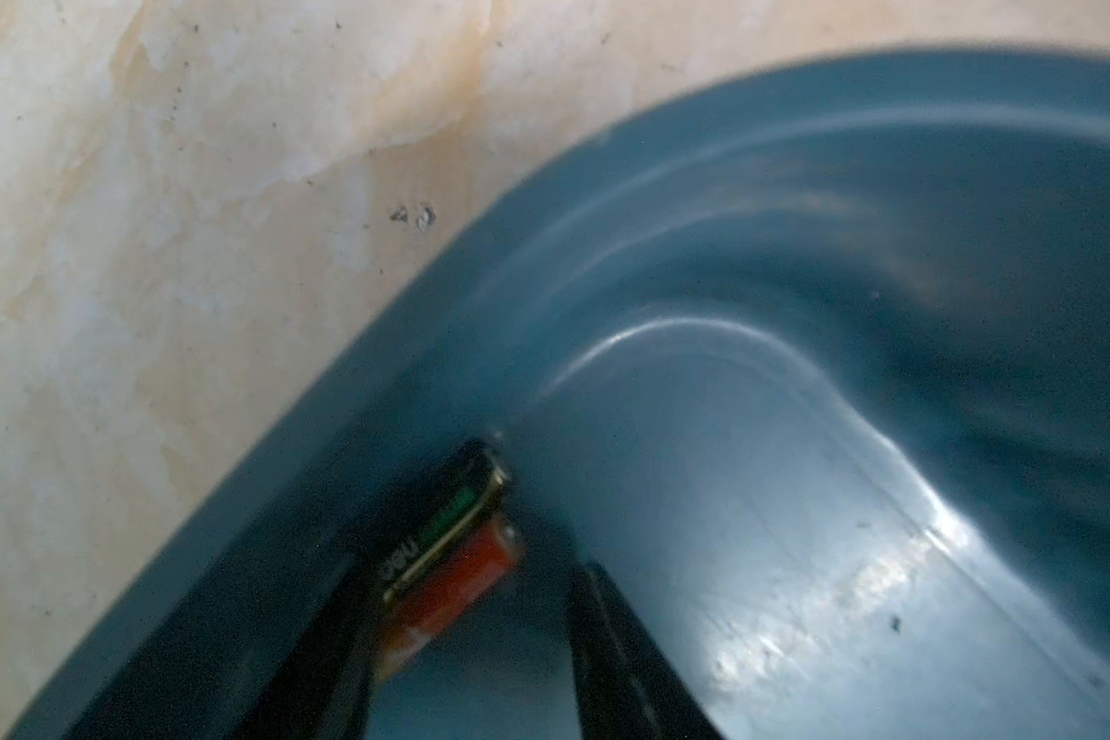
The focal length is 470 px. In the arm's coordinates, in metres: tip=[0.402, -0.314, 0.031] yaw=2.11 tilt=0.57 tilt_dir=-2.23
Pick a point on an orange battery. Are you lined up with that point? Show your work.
Orange battery: pixel (486, 553)
Spot straight below the gripper: (491, 579)
Offset right in the image ~ -0.001 m
Offset up in the image ~ 0.005 m
Image right, in the arm's axes = (cos(yaw), sin(yaw)) = (cos(2.11), sin(2.11)) = (-0.513, 0.858)
Image up, in the arm's axes = (-sin(yaw), cos(yaw)) = (-0.858, -0.513)
Move = offset right * image right + offset up * image up = -0.001 * (-0.513, 0.858) + 0.005 * (-0.858, -0.513) = (-0.004, -0.003) m
Goal = tip + move = (0.402, -0.314) + (-0.004, -0.003) = (0.398, -0.317) m
Distance to move = sqrt((-0.004)**2 + (-0.003)**2) = 0.005 m
Lined up (within 0.02 m)? 0.005 < 0.02, so yes
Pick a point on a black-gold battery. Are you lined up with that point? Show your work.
Black-gold battery: pixel (482, 480)
Spot straight below the gripper: (491, 579)
Offset right in the image ~ -0.002 m
Offset up in the image ~ 0.019 m
Image right, in the arm's axes = (cos(yaw), sin(yaw)) = (cos(2.11), sin(2.11)) = (-0.513, 0.858)
Image up, in the arm's axes = (-sin(yaw), cos(yaw)) = (-0.858, -0.513)
Move = offset right * image right + offset up * image up = -0.002 * (-0.513, 0.858) + 0.019 * (-0.858, -0.513) = (-0.015, -0.011) m
Goal = tip + move = (0.402, -0.314) + (-0.015, -0.011) = (0.387, -0.325) m
Distance to move = sqrt((-0.015)**2 + (-0.011)**2) = 0.019 m
Lined up (within 0.02 m)? 0.019 < 0.02, so yes
